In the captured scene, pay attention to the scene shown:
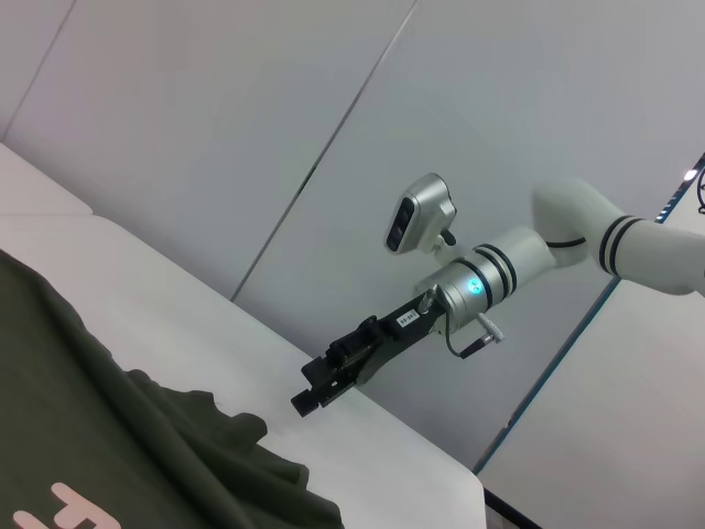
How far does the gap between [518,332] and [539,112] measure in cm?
26.2

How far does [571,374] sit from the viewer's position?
238.8 cm

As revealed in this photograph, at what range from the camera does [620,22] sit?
0.769 meters

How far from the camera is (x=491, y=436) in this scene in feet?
2.745

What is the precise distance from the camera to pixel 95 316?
59.1 cm

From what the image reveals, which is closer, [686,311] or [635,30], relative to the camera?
[635,30]

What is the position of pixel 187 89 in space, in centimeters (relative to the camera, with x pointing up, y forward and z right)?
(22.5, 84.8, -19.8)

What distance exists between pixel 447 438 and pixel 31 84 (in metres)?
0.698

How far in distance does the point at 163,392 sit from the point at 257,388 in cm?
14.4

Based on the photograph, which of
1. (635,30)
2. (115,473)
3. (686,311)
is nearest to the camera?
(115,473)

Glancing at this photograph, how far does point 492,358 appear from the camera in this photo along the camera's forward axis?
0.827 m

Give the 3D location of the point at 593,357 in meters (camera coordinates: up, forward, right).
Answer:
(-0.312, 2.372, 0.867)

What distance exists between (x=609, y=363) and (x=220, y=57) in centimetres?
195.9

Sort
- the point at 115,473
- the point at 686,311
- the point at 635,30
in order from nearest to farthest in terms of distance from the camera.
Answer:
the point at 115,473, the point at 635,30, the point at 686,311

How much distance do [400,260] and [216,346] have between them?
0.262 metres

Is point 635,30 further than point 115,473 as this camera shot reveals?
Yes

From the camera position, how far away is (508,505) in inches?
99.43

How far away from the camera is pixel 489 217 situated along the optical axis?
810 millimetres

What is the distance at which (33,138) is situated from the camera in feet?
2.896

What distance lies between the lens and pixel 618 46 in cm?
77.1

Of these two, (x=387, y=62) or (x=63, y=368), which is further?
(x=387, y=62)

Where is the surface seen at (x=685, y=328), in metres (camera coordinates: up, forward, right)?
(-0.208, 2.338, 1.171)

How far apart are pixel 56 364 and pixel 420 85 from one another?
52.5 centimetres
